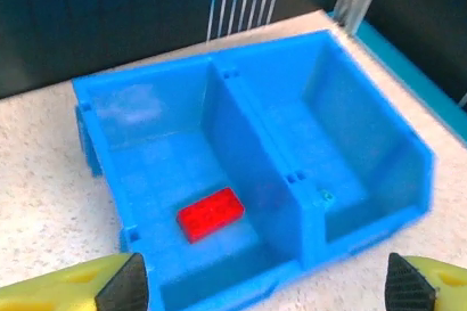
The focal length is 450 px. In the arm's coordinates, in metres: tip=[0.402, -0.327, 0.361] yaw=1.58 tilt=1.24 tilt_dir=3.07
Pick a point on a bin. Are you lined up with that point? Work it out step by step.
Bin: pixel (140, 86)
Going straight down, the gripper lands: below the image
Gap right in the image ≈ -0.080 m
Gap up in the image ≈ 0.293 m
Image right, in the arm's axes = (cos(yaw), sin(yaw)) = (cos(1.58), sin(1.58)) = (-0.009, 1.000)
Image up, in the arm's axes = (-sin(yaw), cos(yaw)) = (-1.000, -0.009)
Move = gap right * image right + gap up * image up = -0.080 * (-0.009, 1.000) + 0.293 * (-1.000, -0.009) = (-0.292, -0.083) m
New position = tip + move = (0.402, -0.327) + (-0.292, -0.083) = (0.110, -0.410) m
Distance to move = sqrt((-0.292)^2 + (-0.083)^2) = 0.304 m
Lined up (within 0.02 m)? 0.304 >= 0.02, so no
